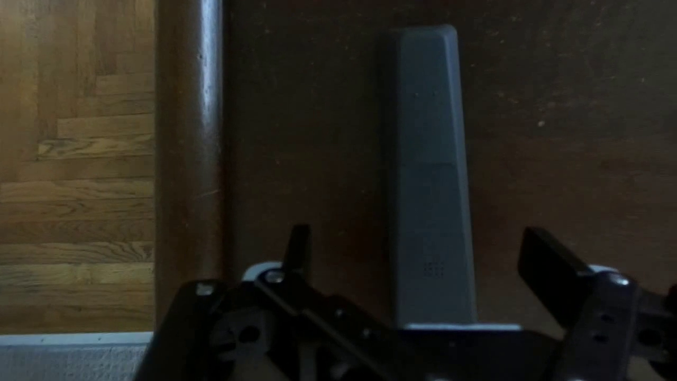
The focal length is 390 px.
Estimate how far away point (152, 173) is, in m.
0.964
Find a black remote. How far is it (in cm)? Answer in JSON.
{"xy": [431, 175], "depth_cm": 20.9}
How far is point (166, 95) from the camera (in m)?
0.219
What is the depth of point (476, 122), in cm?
23.1
